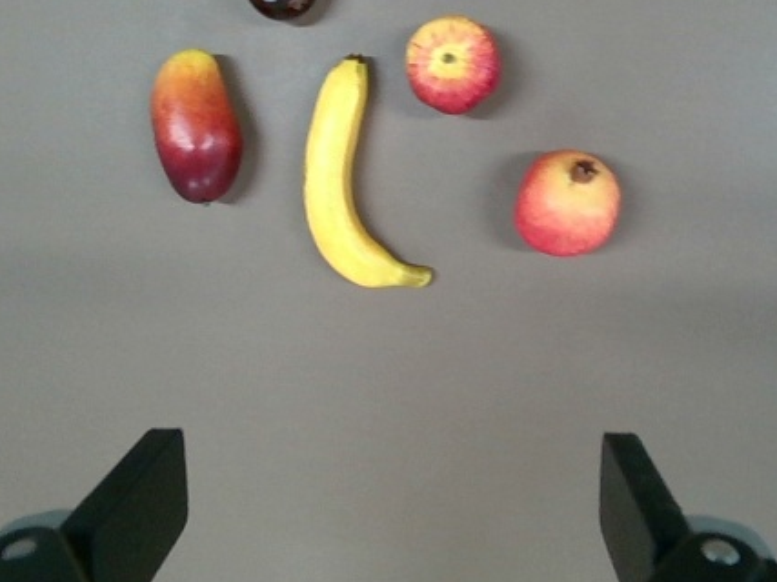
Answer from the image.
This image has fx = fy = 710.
| 3D distance between the apple near (x=570, y=195) and the banana near (x=344, y=240) | 7.1 inches |
| width (the apple near (x=570, y=195)) | 2.9 inches |
| lens-to-apple near (x=570, y=195) distance | 19.4 inches |
